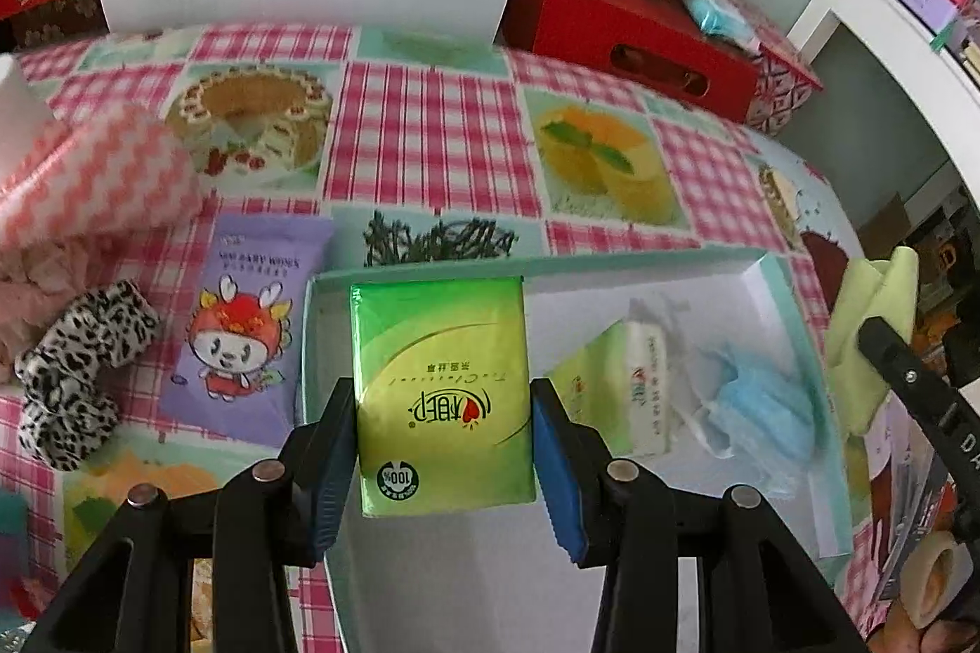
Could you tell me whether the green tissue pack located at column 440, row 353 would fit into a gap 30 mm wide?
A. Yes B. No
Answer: B
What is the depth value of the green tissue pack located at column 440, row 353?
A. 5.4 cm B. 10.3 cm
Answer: B
